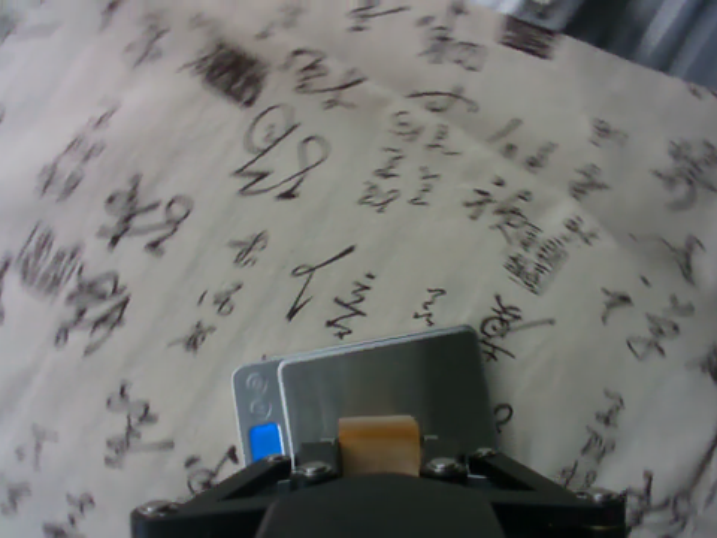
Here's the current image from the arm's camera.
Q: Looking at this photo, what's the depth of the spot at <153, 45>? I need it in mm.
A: 377
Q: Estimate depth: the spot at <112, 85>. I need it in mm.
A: 374
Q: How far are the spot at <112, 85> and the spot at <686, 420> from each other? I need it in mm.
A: 352
